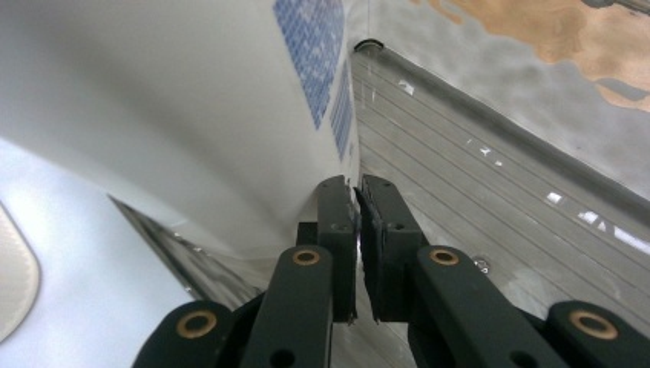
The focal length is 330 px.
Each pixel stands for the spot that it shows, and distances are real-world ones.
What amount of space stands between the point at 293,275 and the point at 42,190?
20.1 centimetres

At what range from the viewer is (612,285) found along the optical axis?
139 millimetres

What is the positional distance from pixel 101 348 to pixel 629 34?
0.244m

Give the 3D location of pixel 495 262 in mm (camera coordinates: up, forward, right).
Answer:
(-35, 147, 76)

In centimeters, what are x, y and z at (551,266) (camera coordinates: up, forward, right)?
(-3.6, 14.5, 9.9)

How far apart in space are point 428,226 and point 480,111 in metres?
0.072

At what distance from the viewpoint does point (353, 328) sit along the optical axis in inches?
5.67

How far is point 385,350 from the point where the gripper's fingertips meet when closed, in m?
0.071

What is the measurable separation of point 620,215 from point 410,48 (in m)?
0.132

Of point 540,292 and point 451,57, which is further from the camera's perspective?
point 451,57

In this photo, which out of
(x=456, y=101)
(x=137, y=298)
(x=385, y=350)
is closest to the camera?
(x=385, y=350)

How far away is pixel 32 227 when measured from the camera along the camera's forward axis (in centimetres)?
18.1

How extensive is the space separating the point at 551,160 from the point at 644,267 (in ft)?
0.188

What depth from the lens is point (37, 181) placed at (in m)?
0.193

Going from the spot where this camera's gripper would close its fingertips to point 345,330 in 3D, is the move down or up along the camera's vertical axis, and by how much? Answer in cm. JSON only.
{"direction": "down", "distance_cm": 5.7}

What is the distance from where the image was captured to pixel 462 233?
0.506 ft

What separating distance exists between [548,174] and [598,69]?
0.170ft

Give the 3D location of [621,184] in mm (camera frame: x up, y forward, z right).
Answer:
(-1, 154, 138)

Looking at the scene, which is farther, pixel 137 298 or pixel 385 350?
pixel 137 298

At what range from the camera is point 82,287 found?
16.5 cm

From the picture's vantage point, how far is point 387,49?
0.202 meters

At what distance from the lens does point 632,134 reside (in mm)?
135

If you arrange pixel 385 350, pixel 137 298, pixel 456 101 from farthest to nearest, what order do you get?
1. pixel 456 101
2. pixel 137 298
3. pixel 385 350

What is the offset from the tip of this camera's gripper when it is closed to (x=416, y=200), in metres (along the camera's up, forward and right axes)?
(-0.002, 0.050, 0.036)

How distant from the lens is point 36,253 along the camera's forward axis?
0.175m

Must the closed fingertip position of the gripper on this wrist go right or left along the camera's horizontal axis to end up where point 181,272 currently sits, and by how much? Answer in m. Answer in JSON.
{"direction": "left", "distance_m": 0.079}
